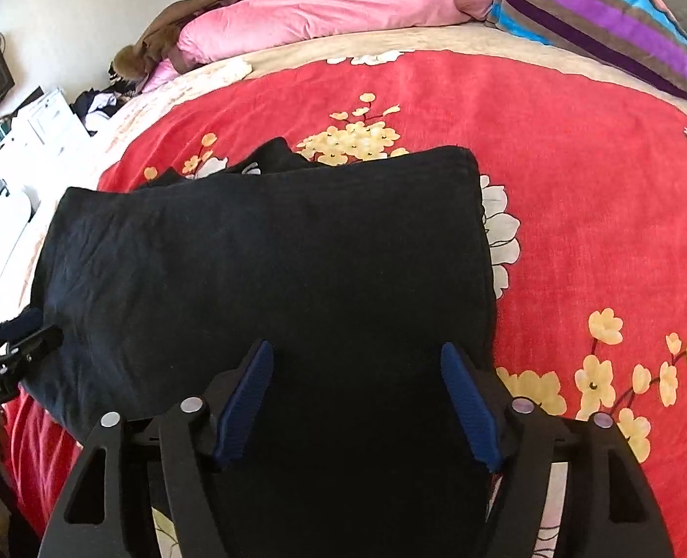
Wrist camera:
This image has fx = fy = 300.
In the comparison between the surface at (567,235) and the surface at (111,264), the closer to the camera is the surface at (567,235).
The surface at (262,281) lies at a distance from the surface at (567,235) of about 173 millimeters.
The segment joining the surface at (437,425) and the surface at (333,98) has a length of 304 millimeters.
In this image, the depth of the surface at (437,425) is roughly 101 millimeters.
